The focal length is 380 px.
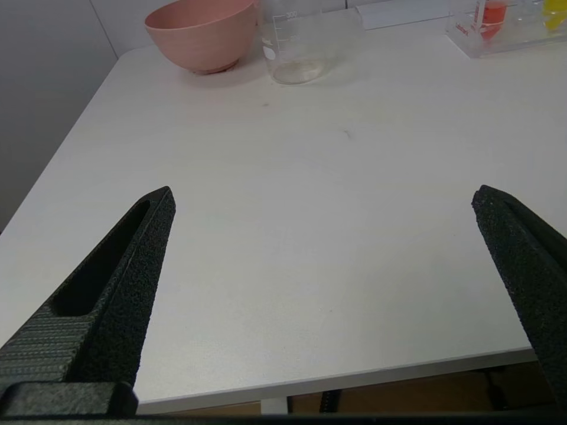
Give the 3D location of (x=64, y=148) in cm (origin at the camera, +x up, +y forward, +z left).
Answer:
(7.3, 44.0, 24.9)

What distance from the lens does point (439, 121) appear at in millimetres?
353

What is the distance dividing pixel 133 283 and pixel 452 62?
44.1 centimetres

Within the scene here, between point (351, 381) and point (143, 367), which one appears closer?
point (351, 381)

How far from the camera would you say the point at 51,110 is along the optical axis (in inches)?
28.03

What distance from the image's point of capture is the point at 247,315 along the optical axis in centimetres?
24.9

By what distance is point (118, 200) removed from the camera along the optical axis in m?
0.357

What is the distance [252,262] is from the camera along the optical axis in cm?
27.9

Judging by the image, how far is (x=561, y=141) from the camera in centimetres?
30.6

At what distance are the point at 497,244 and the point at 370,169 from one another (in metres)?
0.227

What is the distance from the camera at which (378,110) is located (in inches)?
15.06

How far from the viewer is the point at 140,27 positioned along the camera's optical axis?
63.4 centimetres

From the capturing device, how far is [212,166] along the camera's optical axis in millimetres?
367

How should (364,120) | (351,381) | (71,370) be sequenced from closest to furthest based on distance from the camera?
(71,370), (351,381), (364,120)

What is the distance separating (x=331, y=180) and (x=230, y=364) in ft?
0.553

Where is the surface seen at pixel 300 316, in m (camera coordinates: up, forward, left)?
(-0.066, 0.242, -0.011)

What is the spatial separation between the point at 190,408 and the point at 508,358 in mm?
184

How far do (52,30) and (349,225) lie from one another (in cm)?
61.8

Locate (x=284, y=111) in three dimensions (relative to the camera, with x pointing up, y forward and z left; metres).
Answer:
(0.109, 0.411, -0.002)

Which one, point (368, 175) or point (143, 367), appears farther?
point (368, 175)

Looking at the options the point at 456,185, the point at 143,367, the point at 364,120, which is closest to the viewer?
the point at 143,367

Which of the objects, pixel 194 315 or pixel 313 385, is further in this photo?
pixel 194 315

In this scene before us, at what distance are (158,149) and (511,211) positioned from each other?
36.7 cm
